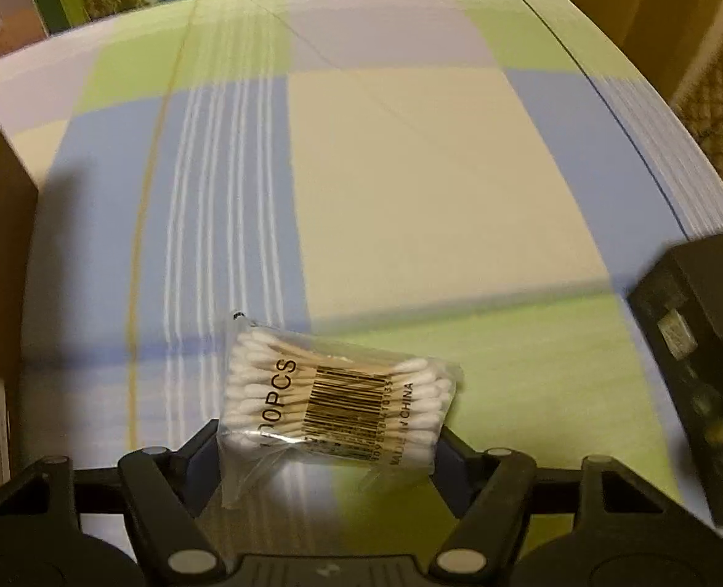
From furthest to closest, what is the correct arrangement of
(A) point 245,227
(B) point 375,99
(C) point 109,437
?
1. (B) point 375,99
2. (A) point 245,227
3. (C) point 109,437

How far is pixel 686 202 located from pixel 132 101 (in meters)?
0.355

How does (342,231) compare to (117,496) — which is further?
(342,231)

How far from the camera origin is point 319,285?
19.0 cm

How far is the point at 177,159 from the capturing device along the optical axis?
0.221 metres

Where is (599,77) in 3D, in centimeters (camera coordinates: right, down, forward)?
(18.4, -16.6, 29.0)

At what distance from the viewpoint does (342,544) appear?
142 mm

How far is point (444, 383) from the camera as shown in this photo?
14.4cm

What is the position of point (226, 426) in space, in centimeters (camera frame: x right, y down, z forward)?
(-4.0, 4.0, 13.0)

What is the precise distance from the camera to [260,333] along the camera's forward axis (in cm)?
15.0

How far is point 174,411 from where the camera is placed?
0.527 ft

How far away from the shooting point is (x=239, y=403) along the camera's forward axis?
0.134 metres

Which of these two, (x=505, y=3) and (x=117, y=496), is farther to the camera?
(x=505, y=3)

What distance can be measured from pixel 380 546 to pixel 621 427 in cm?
11.1

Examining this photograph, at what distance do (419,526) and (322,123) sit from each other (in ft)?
0.660

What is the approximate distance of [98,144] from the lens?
0.227 m

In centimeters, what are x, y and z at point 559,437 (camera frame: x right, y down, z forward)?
(8.0, 5.6, 16.4)

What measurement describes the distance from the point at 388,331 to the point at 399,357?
0.012m

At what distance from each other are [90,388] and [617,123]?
0.341 metres

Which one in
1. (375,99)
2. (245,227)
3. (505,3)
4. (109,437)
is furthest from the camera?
(505,3)

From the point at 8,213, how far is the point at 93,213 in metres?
0.046

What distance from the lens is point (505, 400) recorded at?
171mm

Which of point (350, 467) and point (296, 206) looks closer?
point (350, 467)
